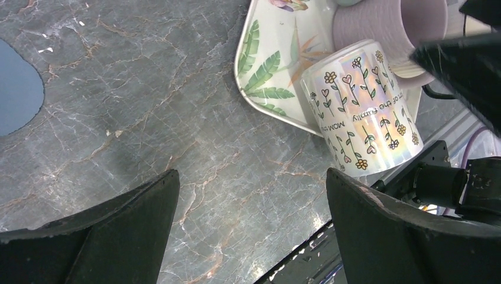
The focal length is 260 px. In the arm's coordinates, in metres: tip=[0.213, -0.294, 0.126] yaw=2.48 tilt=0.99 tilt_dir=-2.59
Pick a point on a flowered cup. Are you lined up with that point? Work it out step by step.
Flowered cup: pixel (348, 83)
Where the gripper would land if lowered vertically: (197, 163)
Error right in the image ≈ 0.115 m
Error up in the image ≈ 0.073 m
Image right, in the arm's axes = (cos(yaw), sin(yaw)) = (cos(2.48), sin(2.48)) = (-0.789, 0.614)
Image up, in the arm's axes = (-sin(yaw), cos(yaw)) = (-0.614, -0.789)
Move = error right * image right + error up * image up = 0.115 * (-0.789, 0.614) + 0.073 * (-0.614, -0.789) = (-0.136, 0.013) m
Goal = tip + move = (0.213, -0.294) + (-0.136, 0.013) = (0.077, -0.281) m
Distance to move = sqrt((-0.136)^2 + 0.013^2) = 0.137 m
Lined up (within 0.02 m)? 0.137 >= 0.02, so no
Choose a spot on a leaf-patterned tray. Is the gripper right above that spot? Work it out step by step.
Leaf-patterned tray: pixel (286, 38)
Where the gripper would land if lowered vertically: (197, 163)
Error right in the image ≈ 0.100 m
Error up in the image ≈ 0.139 m
Image right, in the arm's axes = (cos(yaw), sin(yaw)) = (cos(2.48), sin(2.48)) = (-0.789, 0.614)
Image up, in the arm's axes = (-sin(yaw), cos(yaw)) = (-0.614, -0.789)
Move = error right * image right + error up * image up = 0.100 * (-0.789, 0.614) + 0.139 * (-0.614, -0.789) = (-0.164, -0.048) m
Goal = tip + move = (0.213, -0.294) + (-0.164, -0.048) = (0.049, -0.342) m
Distance to move = sqrt((-0.164)^2 + (-0.048)^2) = 0.171 m
Lined up (within 0.02 m)? 0.171 >= 0.02, so no
